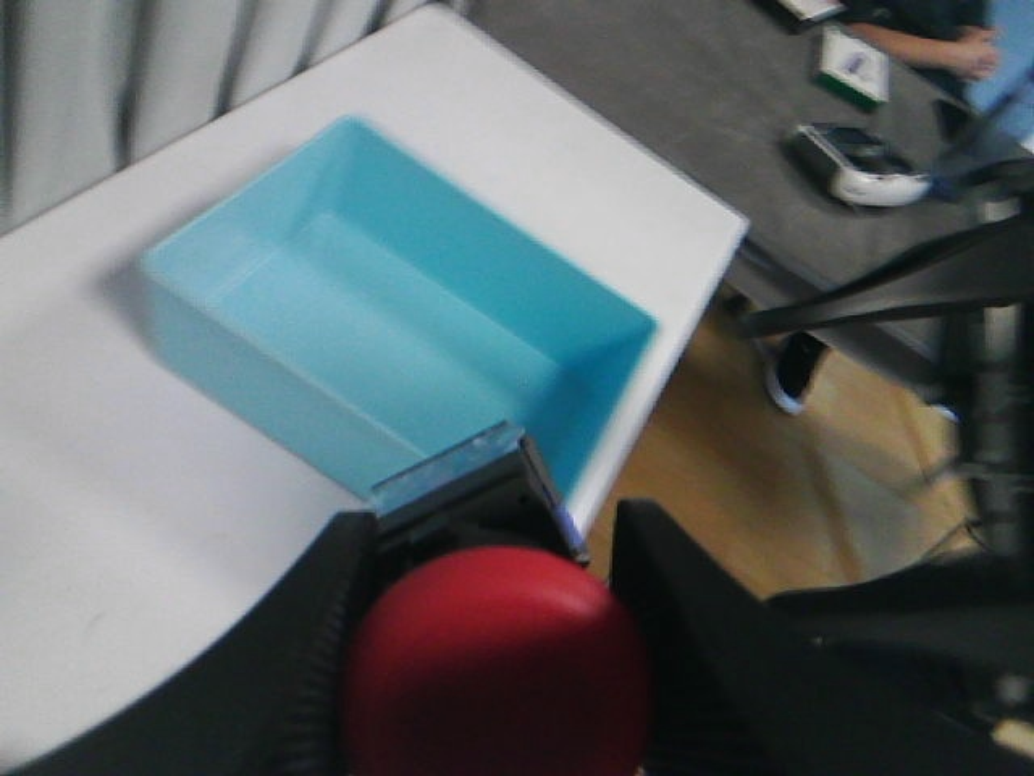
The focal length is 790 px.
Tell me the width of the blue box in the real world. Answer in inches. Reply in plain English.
The blue box measures 12.1 inches across.
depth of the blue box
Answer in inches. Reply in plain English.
From where the picture was taken, the blue box is about 26.0 inches away.
